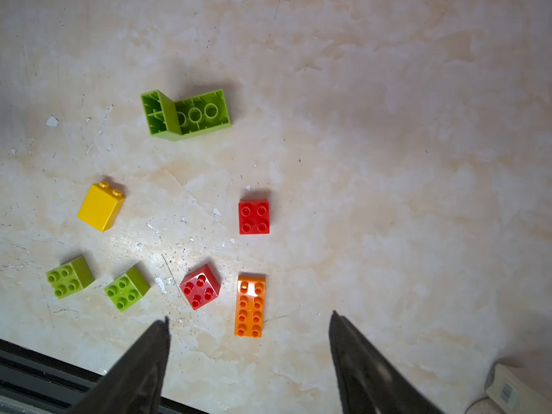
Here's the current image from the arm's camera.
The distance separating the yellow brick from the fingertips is 220 millimeters.
